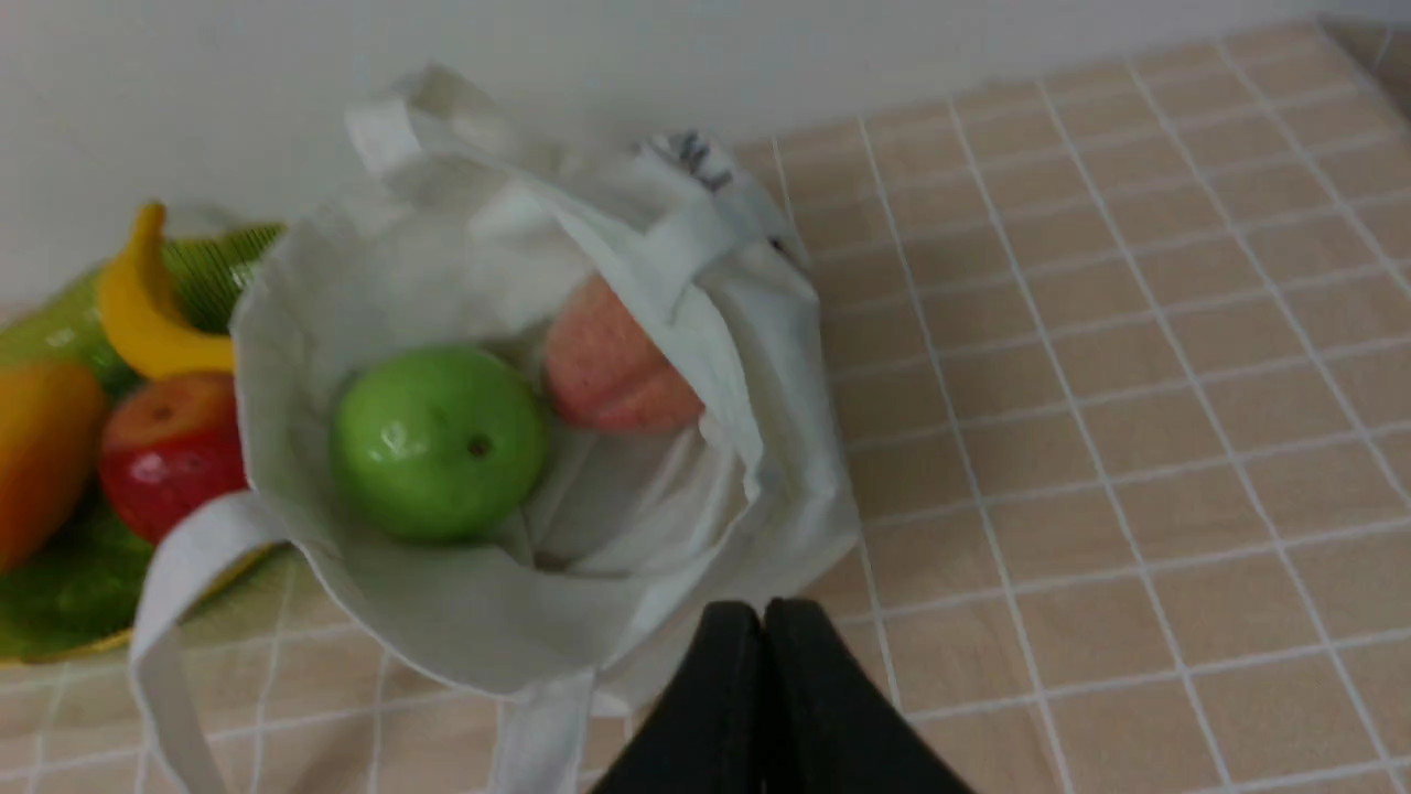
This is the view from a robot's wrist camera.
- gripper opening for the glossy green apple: 8 cm
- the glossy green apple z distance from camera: 36 cm
